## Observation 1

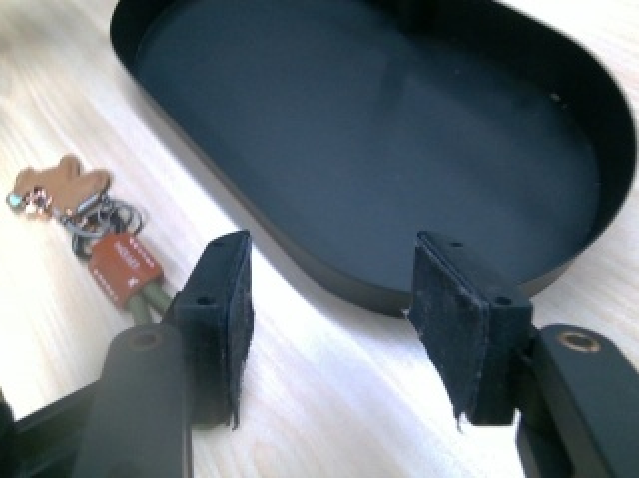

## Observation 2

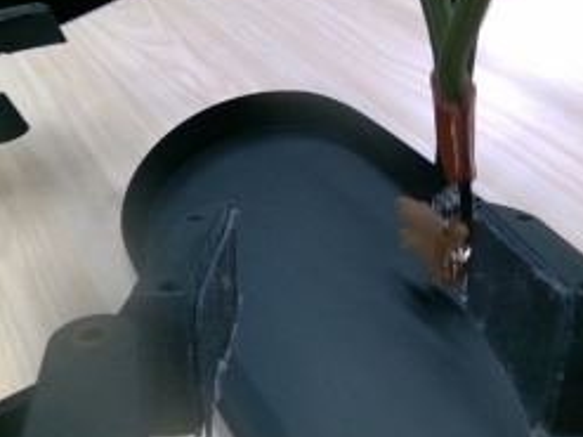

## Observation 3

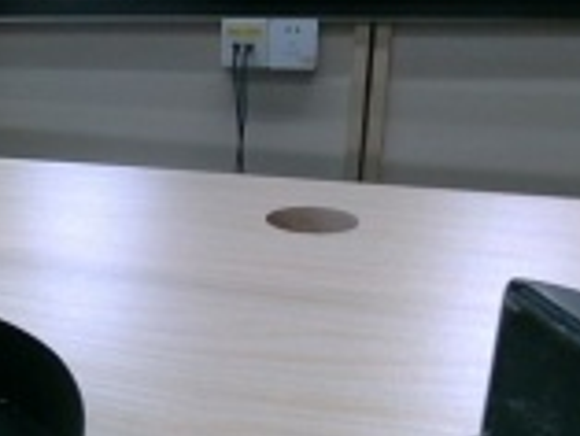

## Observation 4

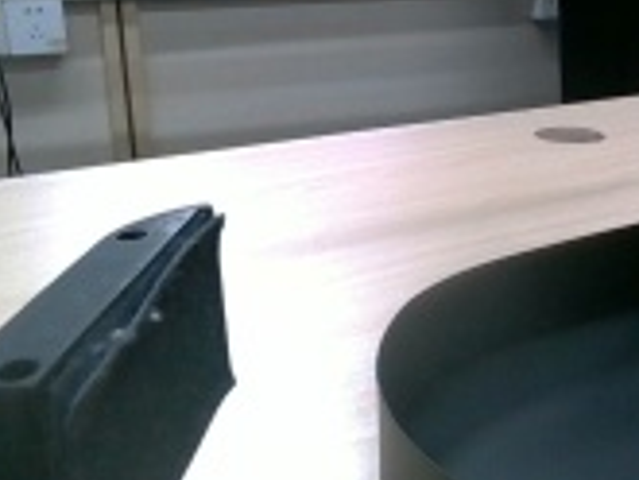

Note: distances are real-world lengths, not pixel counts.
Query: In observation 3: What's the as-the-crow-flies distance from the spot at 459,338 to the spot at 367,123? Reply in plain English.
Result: I'd say 118.1 centimeters.
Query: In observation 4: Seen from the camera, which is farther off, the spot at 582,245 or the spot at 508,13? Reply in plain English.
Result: The spot at 508,13, it's more distant.
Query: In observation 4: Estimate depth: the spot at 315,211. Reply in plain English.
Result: 43.0 centimeters, roughly.
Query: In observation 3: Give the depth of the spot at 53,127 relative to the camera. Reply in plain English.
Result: Looks like 160.6 centimeters.
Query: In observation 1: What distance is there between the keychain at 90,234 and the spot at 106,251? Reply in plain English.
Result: Around 1.9 centimeters, point to point.
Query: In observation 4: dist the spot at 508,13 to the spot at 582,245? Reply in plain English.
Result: 151.3 centimeters or so.
